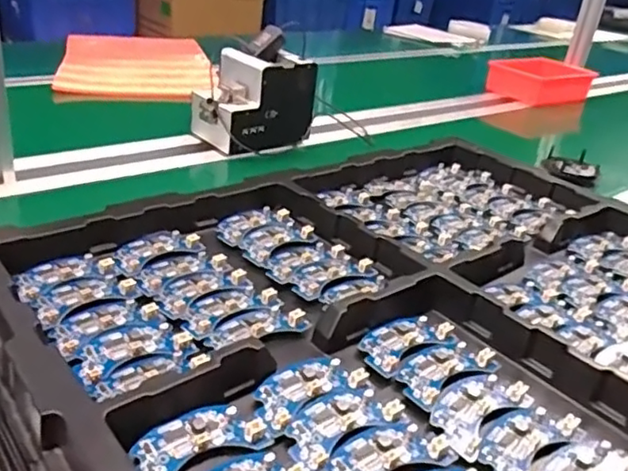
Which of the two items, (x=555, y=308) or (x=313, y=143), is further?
(x=313, y=143)

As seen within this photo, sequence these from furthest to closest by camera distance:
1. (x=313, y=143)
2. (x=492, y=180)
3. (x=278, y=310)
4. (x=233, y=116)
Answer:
(x=313, y=143), (x=233, y=116), (x=492, y=180), (x=278, y=310)

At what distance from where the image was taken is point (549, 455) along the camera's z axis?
0.971 ft

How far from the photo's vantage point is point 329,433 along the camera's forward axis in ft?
0.957

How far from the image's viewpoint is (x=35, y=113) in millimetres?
1182

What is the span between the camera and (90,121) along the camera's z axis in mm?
1261

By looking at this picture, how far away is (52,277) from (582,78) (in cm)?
149.0

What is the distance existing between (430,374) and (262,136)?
28.14 inches

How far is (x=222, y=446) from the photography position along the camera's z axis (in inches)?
10.87

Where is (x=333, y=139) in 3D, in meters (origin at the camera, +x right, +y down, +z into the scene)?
(0.034, -0.171, 1.104)

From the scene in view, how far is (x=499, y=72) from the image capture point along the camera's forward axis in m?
1.574

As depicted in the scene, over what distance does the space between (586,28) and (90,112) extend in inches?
47.85

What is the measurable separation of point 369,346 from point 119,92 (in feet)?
3.537

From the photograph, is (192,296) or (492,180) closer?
(192,296)

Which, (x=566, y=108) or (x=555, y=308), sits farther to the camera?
(x=566, y=108)

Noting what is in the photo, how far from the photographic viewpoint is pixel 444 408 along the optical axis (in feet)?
1.032

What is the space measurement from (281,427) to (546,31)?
264.9cm

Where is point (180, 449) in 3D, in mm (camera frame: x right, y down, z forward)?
(-59, 95, 270)

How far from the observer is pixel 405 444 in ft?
0.954

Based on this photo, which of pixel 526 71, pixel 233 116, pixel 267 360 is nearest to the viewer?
pixel 267 360

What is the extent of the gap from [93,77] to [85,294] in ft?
3.332

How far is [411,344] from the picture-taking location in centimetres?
35.7

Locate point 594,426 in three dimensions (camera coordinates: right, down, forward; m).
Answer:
(0.149, 0.102, 0.335)
